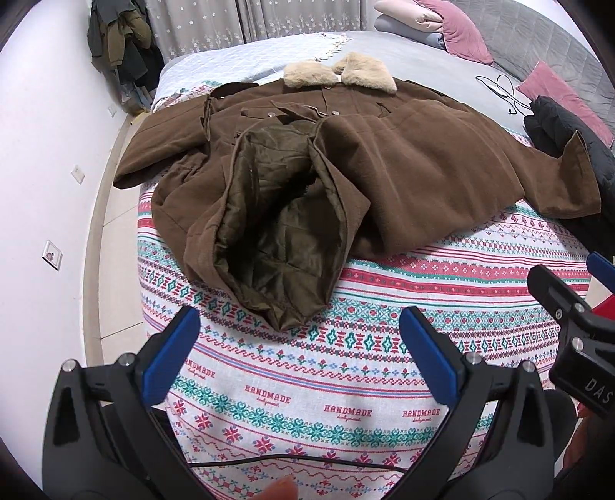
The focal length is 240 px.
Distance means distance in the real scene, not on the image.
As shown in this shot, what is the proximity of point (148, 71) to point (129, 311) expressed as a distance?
5.844ft

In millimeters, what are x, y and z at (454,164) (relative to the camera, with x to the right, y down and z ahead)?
(194, -100, 238)

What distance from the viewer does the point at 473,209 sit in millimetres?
236

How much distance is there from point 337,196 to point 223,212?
0.280 ft

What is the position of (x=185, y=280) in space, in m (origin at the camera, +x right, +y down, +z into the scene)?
(-0.120, 0.039, 0.230)

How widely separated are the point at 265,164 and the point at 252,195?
0.04 metres

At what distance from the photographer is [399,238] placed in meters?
0.22

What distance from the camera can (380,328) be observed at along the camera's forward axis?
19.9 centimetres

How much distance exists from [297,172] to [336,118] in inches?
2.61

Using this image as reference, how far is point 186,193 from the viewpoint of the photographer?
26.1 centimetres

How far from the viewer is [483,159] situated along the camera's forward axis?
0.24 metres

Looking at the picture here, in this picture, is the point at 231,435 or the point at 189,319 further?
the point at 231,435

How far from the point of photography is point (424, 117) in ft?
0.86

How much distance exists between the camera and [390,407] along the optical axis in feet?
0.51

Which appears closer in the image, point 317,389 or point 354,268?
point 317,389

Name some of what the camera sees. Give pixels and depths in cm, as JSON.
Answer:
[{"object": "cream fur collar", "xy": [345, 72], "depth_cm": 41.8}, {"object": "large brown coat", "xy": [403, 164], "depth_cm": 23.0}, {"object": "patterned bedspread", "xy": [346, 346], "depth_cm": 19.3}]

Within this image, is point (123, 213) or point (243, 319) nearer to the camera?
point (243, 319)

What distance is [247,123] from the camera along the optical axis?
358 mm
